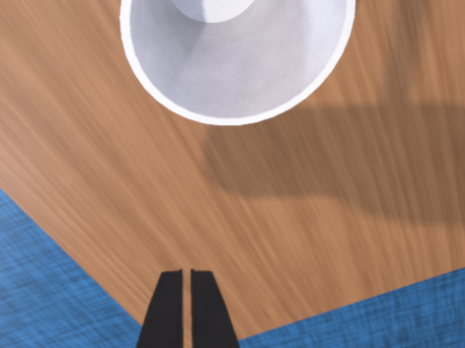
Query: Along the tool's pointing axis, how far past the tip is the cup? Use cm. Number only.
Result: 13.3
Query: gripper axis vs the cup: inside 2 cm?
Result: no
Query: How far away is pixel x=282, y=319 from the hand's fingertips? Use cm. Number only.
Result: 29.2
Query: Is pixel x=129, y=174 to the gripper's left or to its right?
Result: left
